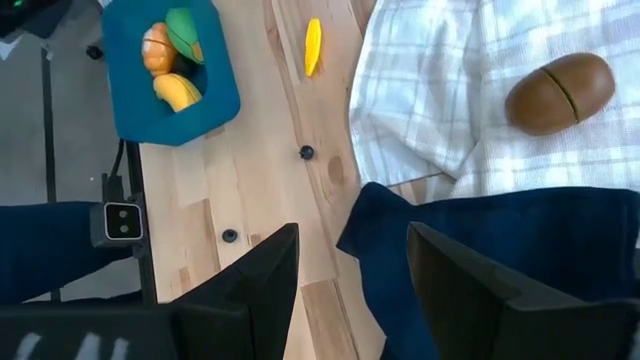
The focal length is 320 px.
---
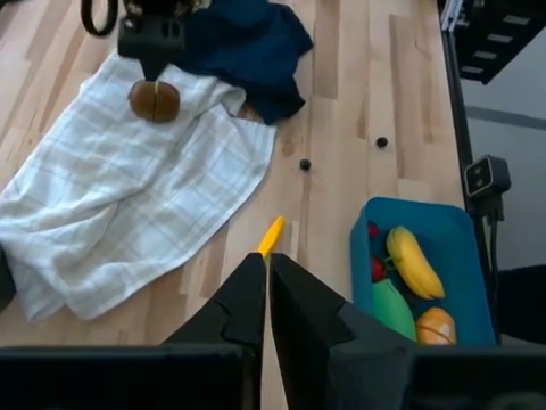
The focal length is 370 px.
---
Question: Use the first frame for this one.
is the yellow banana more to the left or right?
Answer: Left

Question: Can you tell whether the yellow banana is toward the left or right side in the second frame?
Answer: Right

